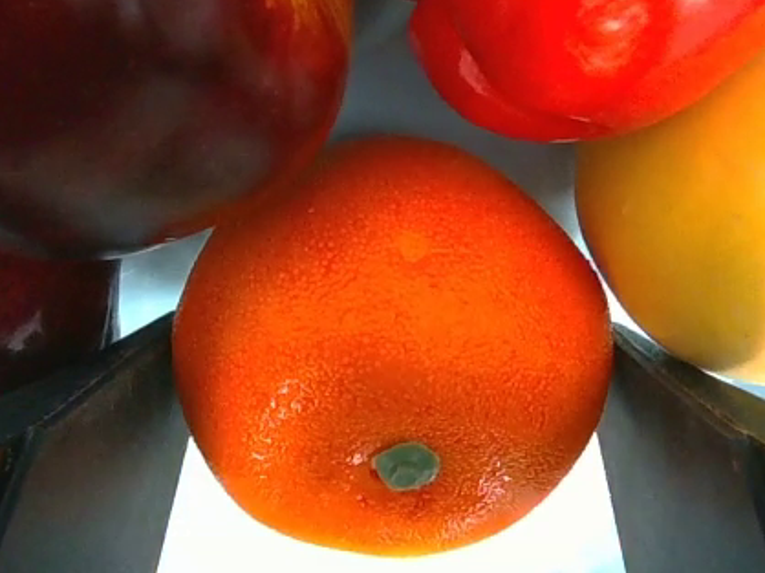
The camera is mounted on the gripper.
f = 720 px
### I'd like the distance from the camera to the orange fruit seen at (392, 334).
Around 4.0 inches.

